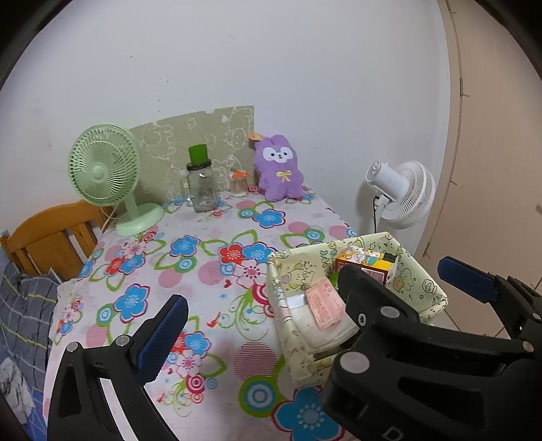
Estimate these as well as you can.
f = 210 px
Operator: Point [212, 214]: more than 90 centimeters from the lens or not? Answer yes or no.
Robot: no
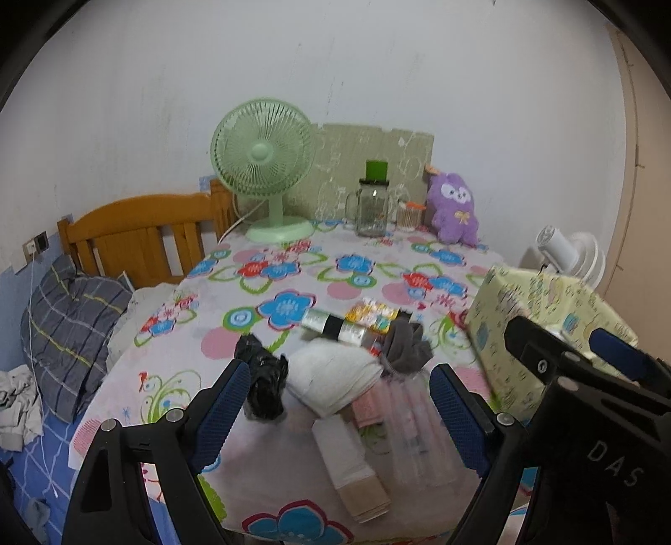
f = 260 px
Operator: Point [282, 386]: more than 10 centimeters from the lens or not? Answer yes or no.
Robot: yes
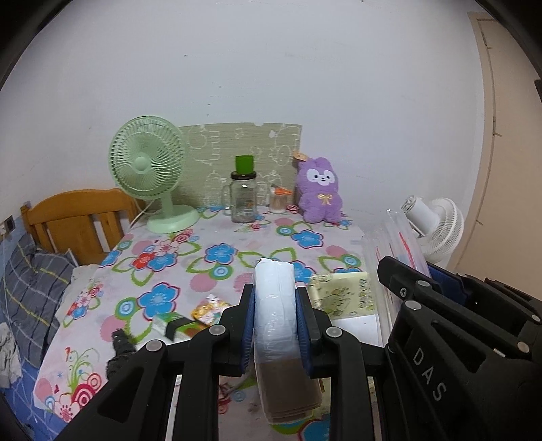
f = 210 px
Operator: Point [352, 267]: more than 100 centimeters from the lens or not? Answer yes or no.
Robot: no
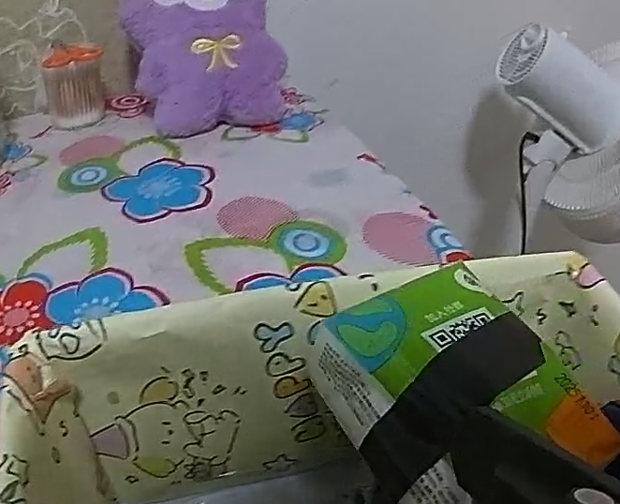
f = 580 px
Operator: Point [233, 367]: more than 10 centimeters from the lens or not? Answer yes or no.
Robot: yes
